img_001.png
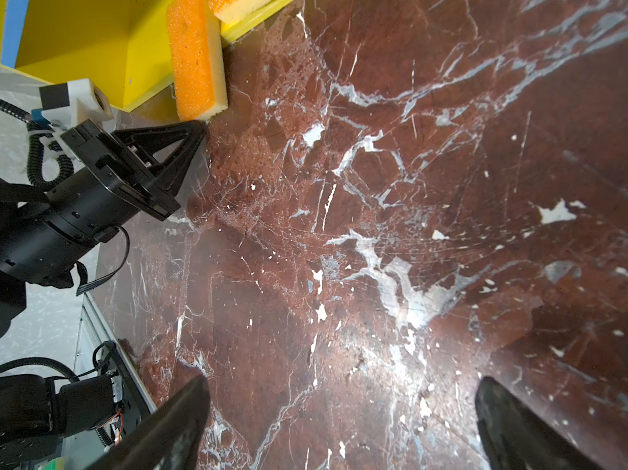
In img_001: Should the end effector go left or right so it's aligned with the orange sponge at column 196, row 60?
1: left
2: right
1
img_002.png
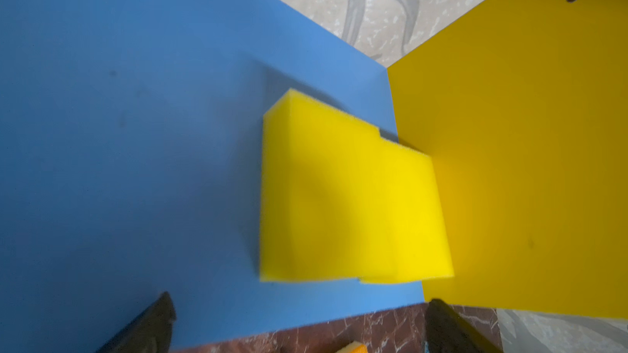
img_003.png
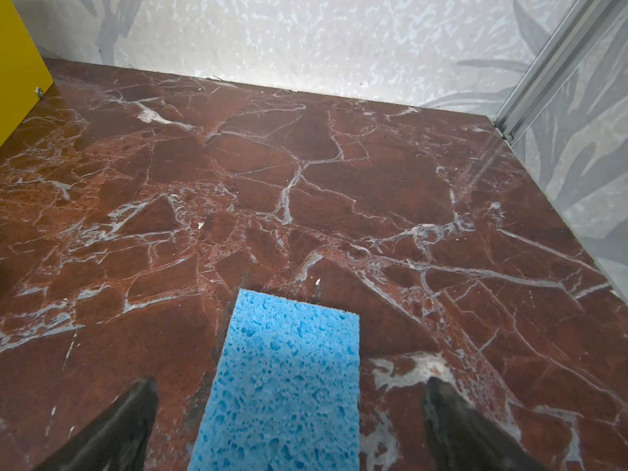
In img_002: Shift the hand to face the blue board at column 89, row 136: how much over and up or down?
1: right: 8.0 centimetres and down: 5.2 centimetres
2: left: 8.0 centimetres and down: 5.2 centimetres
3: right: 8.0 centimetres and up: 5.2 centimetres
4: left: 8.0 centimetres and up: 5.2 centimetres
4
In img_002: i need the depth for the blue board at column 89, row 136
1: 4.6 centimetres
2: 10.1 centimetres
2
